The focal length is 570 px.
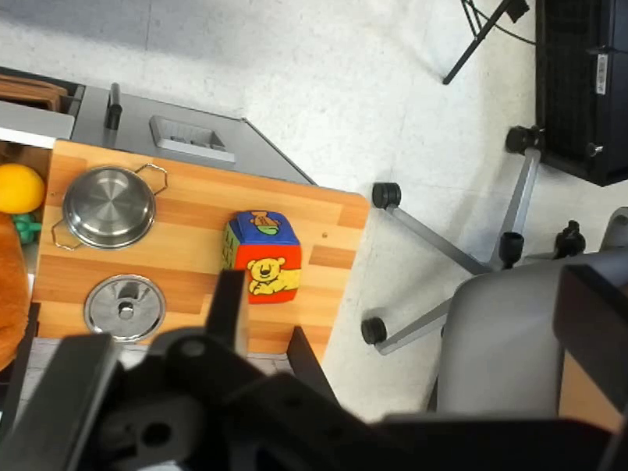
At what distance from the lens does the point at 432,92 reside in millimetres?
1483

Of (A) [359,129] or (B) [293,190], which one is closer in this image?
(B) [293,190]

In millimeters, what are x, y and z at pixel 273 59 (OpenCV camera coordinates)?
(-93, -404, 1308)

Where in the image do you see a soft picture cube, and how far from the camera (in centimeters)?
(264,256), 62.4 centimeters

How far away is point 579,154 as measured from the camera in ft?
5.091

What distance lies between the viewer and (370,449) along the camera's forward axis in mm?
84

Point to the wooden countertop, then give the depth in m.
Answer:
(189, 289), 0.733 m

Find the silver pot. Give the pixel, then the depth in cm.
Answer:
(110,207), 62.9 cm

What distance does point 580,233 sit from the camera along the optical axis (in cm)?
190.0

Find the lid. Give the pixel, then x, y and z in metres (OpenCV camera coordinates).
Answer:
(124, 308), at (-0.235, 0.090, 0.711)

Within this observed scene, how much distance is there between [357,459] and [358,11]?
54.31 inches

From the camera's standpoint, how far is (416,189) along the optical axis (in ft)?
5.174

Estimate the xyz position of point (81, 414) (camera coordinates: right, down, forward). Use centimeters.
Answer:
(-3.6, 2.8, 8.9)

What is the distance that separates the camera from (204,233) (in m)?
0.708

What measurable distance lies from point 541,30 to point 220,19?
89.3cm

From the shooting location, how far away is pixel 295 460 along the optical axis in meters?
0.091

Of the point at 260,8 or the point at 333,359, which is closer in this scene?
the point at 260,8

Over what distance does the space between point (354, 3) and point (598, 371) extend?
1.322 meters

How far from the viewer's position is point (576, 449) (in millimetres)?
93

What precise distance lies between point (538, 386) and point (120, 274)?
0.664 meters

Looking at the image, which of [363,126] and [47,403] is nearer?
[47,403]
